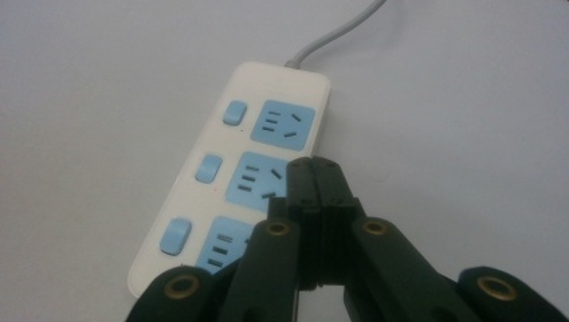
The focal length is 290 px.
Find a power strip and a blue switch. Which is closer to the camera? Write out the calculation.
Power strip: pixel (259, 133), depth: about 18.1 cm
Blue switch: pixel (176, 232), depth: about 15.0 cm
Comparison: 15.0 < 18.1
Answer: blue switch
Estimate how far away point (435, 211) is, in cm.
18.6
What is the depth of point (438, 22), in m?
0.278
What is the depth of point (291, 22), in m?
0.281
